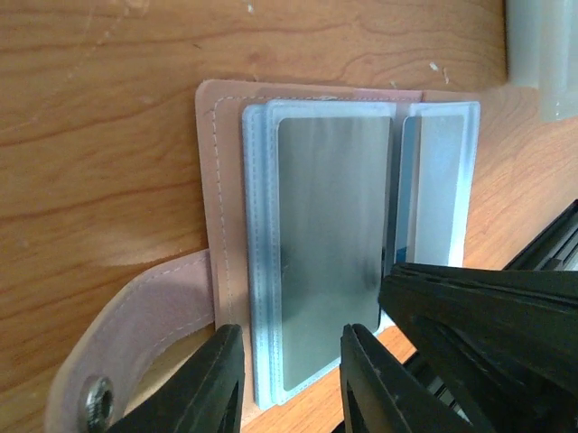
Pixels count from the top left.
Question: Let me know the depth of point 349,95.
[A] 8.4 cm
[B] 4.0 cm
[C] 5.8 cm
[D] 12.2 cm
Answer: [D] 12.2 cm

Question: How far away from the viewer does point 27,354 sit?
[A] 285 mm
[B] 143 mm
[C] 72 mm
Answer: [C] 72 mm

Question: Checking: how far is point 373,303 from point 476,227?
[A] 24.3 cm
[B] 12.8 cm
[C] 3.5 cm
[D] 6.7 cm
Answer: [B] 12.8 cm

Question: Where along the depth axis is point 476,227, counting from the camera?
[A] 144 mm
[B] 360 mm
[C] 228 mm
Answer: [C] 228 mm

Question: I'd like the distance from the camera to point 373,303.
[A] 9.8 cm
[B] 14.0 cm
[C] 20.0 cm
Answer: [B] 14.0 cm

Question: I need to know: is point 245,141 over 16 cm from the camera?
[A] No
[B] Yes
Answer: [A] No

